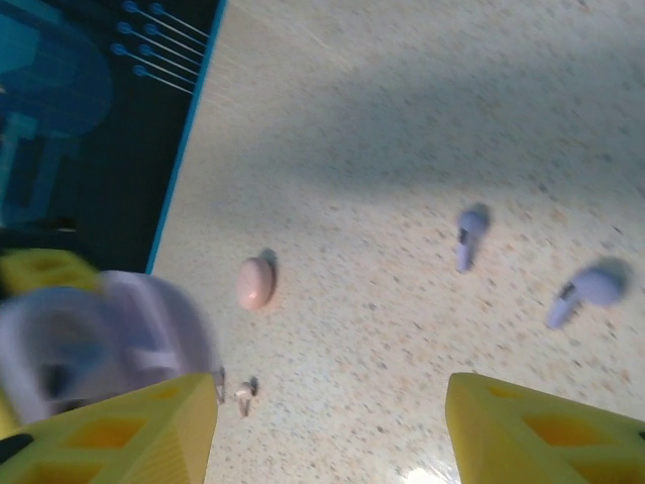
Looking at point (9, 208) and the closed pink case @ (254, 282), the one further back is point (9, 208).
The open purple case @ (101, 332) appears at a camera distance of 0.093 m.
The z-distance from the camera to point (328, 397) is 0.274 m.
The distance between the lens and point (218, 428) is 0.386 m.
